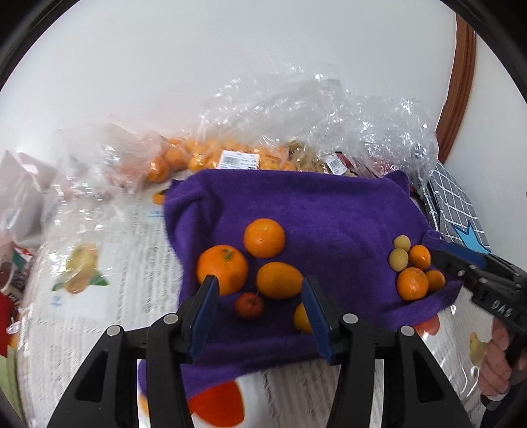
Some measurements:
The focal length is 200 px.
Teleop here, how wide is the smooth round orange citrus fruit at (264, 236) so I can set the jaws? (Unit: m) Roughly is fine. About 0.04 m.
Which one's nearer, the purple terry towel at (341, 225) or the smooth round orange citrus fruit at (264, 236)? The smooth round orange citrus fruit.
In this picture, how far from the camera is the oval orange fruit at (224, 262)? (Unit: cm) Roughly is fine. About 16 cm.
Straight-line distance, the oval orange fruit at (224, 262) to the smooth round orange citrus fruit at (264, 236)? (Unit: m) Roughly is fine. About 0.05 m.
